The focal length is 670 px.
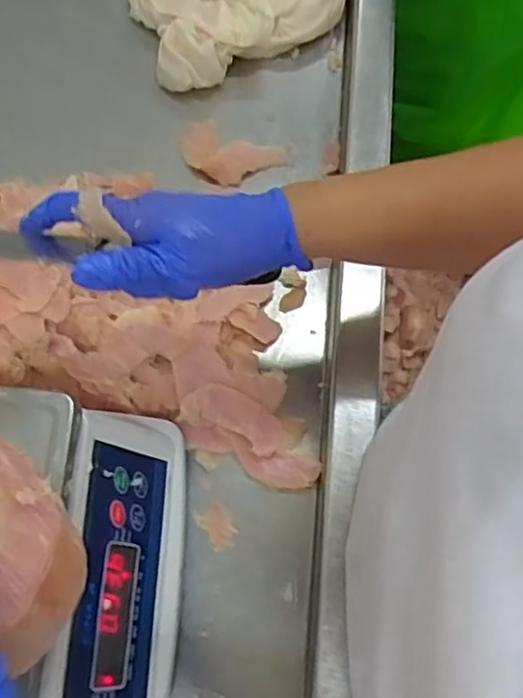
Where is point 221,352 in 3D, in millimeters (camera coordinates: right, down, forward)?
(-34, 3, 545)

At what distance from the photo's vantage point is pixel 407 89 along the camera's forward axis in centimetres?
97.8

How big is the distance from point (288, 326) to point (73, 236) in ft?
0.715

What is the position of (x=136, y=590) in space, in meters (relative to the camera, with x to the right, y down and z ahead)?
(-0.084, 0.161, 0.443)

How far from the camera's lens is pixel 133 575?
1.458 ft

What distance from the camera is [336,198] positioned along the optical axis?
0.385 meters

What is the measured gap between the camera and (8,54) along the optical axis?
67.9cm

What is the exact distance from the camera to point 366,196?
1.274 ft

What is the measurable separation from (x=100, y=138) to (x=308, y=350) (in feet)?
0.985

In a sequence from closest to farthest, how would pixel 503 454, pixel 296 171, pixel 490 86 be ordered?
pixel 503 454
pixel 296 171
pixel 490 86

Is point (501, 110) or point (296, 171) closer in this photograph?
point (296, 171)

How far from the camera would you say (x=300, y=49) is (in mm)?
668

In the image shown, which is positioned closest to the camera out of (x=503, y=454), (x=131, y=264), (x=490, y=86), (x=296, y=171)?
(x=503, y=454)

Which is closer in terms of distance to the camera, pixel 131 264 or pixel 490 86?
pixel 131 264

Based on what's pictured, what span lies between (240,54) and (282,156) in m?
0.118

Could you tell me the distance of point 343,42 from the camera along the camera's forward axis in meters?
0.671

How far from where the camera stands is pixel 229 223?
384 mm

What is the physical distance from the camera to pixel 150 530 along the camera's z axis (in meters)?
0.459

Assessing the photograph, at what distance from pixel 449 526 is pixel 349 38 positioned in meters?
0.550

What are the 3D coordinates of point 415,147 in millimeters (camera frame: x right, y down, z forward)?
(238, -315, 1072)

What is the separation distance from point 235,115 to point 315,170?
0.096 m

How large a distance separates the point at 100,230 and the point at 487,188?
22.2 centimetres
